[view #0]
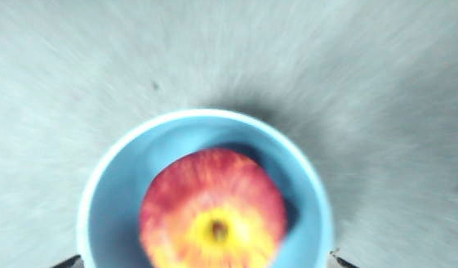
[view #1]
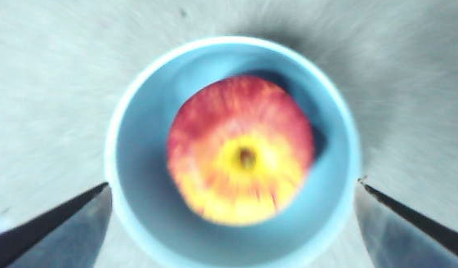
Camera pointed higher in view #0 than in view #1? Yes.
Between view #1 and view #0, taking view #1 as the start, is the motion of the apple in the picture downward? Yes.
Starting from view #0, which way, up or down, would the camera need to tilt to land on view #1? Down.
